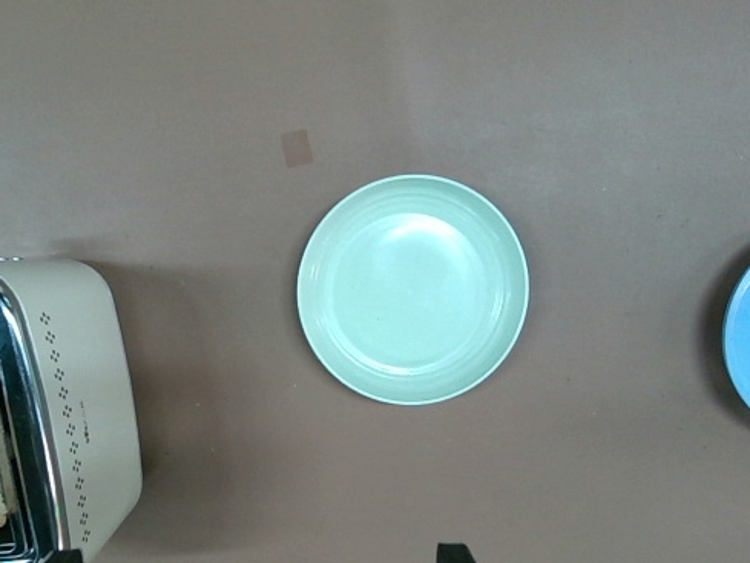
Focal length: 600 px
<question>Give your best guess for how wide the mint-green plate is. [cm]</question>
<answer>Best guess: 20.1 centimetres.</answer>
